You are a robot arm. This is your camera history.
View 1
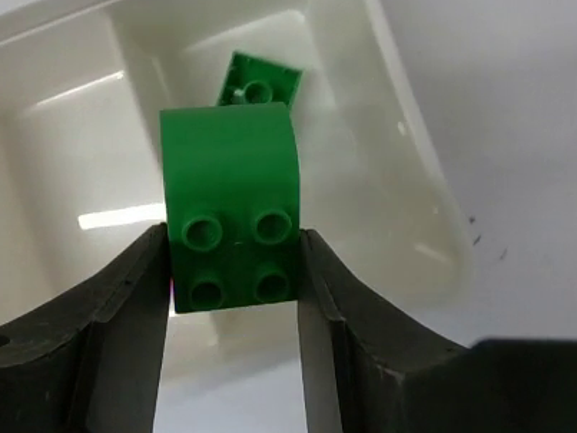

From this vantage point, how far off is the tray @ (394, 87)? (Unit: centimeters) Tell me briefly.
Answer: 17.5 cm, roughly.
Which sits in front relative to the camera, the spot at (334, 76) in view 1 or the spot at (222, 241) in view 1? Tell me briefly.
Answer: The spot at (222, 241) in view 1, I think.
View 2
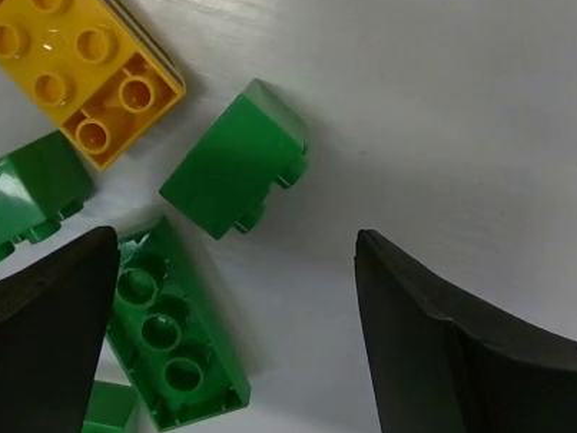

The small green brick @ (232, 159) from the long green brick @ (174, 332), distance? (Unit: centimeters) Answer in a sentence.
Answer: My estimate is 6.8 cm.
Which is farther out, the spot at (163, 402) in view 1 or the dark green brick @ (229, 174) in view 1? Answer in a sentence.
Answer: The spot at (163, 402) in view 1 is the farther one.
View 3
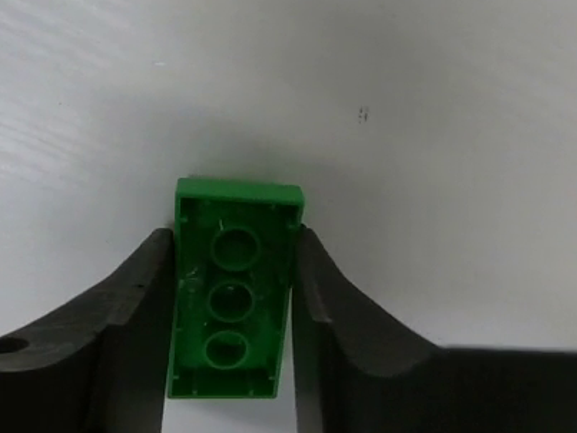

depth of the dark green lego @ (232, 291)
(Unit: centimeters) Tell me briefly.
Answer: Depth: 14.1 cm.
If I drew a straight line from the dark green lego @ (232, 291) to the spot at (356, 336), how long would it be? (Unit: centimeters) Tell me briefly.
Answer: Close to 6.5 cm.
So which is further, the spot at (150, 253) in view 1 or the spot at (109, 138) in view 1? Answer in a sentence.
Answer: The more distant is the spot at (109, 138) in view 1.
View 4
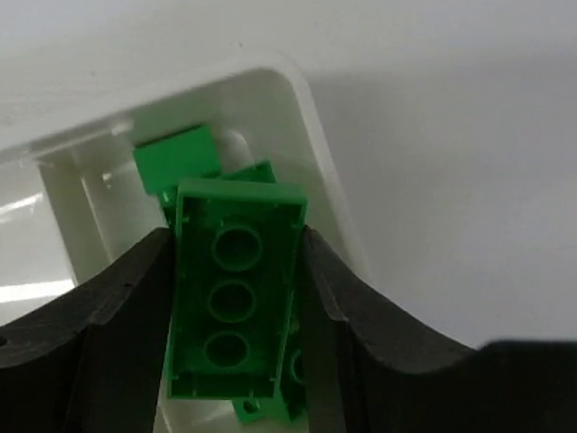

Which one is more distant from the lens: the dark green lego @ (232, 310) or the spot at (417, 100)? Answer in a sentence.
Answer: I'd go with the spot at (417, 100).
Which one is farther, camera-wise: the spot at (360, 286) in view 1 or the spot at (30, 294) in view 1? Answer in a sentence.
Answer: My answer is the spot at (30, 294) in view 1.
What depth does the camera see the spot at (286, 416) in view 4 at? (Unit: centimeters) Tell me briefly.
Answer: Somewhere near 22.1 cm.
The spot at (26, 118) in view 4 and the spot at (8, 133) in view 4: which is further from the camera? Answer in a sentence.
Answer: The spot at (26, 118) in view 4 is the farther one.
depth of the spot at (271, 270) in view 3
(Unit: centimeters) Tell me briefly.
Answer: Roughly 14.1 cm from the viewpoint.
